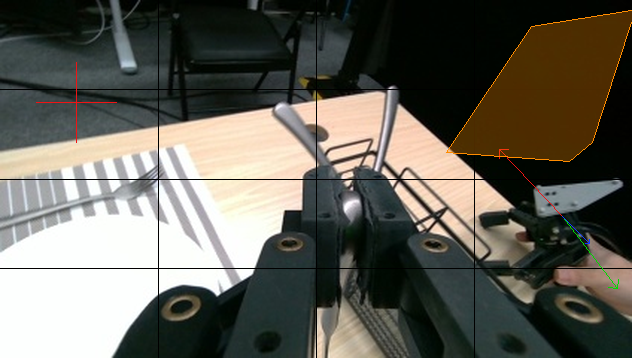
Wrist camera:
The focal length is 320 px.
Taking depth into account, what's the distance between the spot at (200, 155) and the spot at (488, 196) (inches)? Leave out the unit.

19.1

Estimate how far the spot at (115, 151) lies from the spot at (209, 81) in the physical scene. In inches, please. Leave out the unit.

53.4

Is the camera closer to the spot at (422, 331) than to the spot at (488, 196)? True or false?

True

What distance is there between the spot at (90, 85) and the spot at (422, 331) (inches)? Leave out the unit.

72.0

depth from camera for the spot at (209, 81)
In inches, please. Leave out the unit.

66.2

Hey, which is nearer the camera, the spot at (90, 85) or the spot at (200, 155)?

spot at (200, 155)

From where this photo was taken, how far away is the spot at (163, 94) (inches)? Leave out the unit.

61.0

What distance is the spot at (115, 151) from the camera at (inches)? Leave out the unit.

17.4

